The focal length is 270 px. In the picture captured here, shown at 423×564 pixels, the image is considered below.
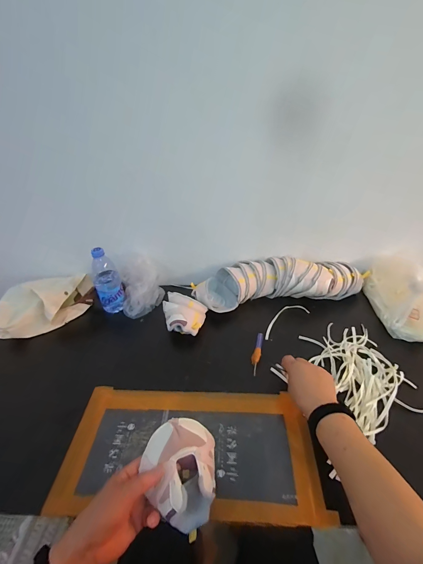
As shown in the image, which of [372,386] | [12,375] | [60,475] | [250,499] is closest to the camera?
[250,499]

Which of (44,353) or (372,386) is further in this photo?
(44,353)

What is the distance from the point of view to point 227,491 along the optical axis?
1.411 ft

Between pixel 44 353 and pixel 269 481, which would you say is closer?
pixel 269 481

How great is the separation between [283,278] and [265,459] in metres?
0.441

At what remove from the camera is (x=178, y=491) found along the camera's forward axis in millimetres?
367

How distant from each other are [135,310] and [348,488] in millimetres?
599

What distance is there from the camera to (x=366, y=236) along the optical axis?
795 mm

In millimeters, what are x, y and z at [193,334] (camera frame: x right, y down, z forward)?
(-45, 131, 681)

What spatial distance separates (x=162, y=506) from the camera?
366mm

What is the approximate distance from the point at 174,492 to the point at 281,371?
307mm

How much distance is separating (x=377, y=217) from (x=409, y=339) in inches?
13.61

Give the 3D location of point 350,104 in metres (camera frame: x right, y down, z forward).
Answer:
(0.328, -0.419, 0.643)

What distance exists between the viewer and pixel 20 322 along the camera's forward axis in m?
0.711

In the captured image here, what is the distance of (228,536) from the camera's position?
96.6 centimetres

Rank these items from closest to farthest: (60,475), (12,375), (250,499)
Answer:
(250,499) → (60,475) → (12,375)

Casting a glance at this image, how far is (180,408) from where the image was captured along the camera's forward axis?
548 mm

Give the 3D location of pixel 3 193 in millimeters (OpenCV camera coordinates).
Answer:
(-821, -350, 1074)

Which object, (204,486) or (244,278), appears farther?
(244,278)

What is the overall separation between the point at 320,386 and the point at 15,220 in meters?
1.298

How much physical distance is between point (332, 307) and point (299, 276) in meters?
0.131

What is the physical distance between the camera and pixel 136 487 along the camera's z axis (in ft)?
1.161

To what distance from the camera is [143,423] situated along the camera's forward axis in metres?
0.522
